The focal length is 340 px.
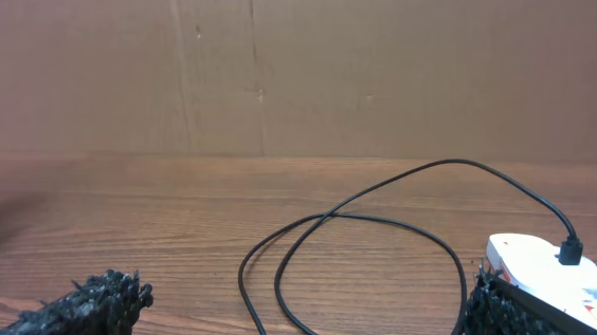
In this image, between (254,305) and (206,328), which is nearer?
(206,328)

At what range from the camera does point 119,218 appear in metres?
0.490

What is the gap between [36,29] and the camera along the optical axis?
2.081ft

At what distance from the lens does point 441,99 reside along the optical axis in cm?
57.0

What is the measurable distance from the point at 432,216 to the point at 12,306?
48.5 cm

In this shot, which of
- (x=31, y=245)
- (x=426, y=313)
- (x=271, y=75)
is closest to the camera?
(x=426, y=313)

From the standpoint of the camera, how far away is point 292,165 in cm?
62.0

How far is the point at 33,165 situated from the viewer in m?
0.683

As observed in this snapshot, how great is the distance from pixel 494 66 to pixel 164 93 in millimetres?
574

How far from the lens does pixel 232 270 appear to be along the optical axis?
383mm

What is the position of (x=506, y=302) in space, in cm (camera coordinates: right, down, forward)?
(4.8, 3.1, 7.8)

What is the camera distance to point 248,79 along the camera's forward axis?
0.609m

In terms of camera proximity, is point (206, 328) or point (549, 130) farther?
point (549, 130)

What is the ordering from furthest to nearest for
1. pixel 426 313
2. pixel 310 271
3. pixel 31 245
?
pixel 31 245, pixel 310 271, pixel 426 313

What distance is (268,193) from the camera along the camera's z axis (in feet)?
1.748

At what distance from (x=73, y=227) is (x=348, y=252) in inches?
14.82

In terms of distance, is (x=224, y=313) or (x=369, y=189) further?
(x=369, y=189)

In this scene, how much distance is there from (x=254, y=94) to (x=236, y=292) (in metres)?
0.371

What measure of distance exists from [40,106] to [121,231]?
16.80 inches

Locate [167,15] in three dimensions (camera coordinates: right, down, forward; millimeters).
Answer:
(-223, -261, 586)

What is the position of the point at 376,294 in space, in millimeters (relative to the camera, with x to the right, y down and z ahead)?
(78, 126, 340)

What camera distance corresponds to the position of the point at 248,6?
56.0cm

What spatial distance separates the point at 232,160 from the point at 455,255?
1.383 feet
